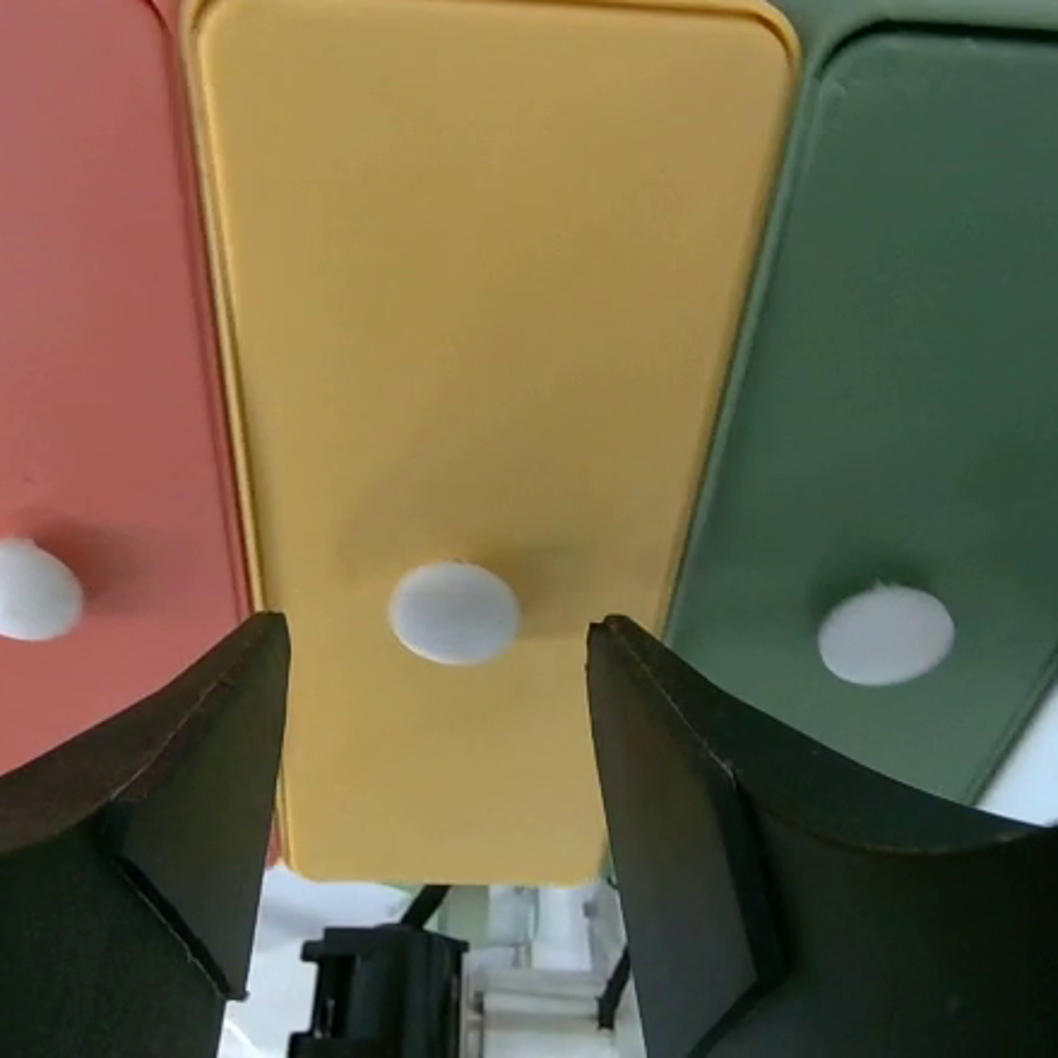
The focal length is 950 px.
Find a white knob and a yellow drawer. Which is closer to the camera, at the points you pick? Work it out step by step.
White knob: pixel (8, 587), depth ~ 15.2 cm
Yellow drawer: pixel (494, 121), depth ~ 11.0 cm
Depths: 11.0 < 15.2
Closer to the camera: yellow drawer
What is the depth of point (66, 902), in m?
0.061
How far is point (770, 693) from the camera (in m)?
0.173
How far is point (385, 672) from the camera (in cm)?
16.8
